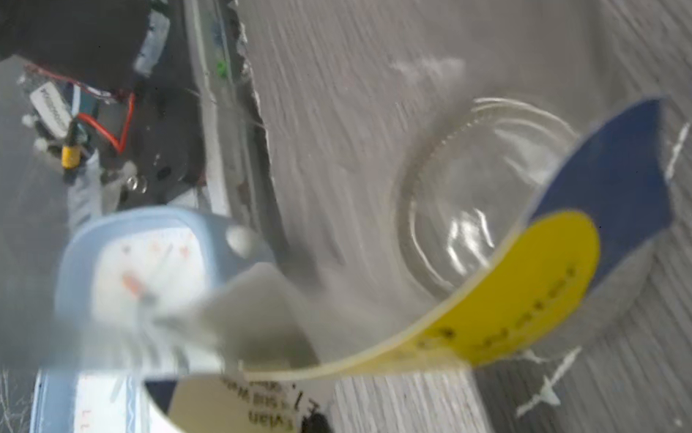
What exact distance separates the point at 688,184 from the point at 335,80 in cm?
11.2

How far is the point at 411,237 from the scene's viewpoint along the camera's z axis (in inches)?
6.14

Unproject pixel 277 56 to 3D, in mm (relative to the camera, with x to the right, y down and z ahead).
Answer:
(-31, -65, 205)

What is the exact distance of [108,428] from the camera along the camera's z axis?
170mm

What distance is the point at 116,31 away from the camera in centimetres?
23.7

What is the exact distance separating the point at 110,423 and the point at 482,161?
14.6cm

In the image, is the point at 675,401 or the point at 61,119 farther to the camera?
the point at 61,119

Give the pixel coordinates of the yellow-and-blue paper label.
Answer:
[523,289]

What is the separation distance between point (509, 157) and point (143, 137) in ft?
0.596

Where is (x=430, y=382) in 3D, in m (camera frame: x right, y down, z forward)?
(0.023, 0.042, 0.146)

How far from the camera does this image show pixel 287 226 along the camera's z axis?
0.604ft

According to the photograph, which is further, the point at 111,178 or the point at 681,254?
the point at 111,178

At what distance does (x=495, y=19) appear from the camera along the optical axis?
5.98 inches

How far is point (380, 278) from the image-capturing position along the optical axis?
0.159m

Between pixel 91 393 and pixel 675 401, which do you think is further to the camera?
pixel 91 393

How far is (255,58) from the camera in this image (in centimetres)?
21.2

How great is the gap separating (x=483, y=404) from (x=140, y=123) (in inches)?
7.90

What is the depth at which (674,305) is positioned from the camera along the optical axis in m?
0.118
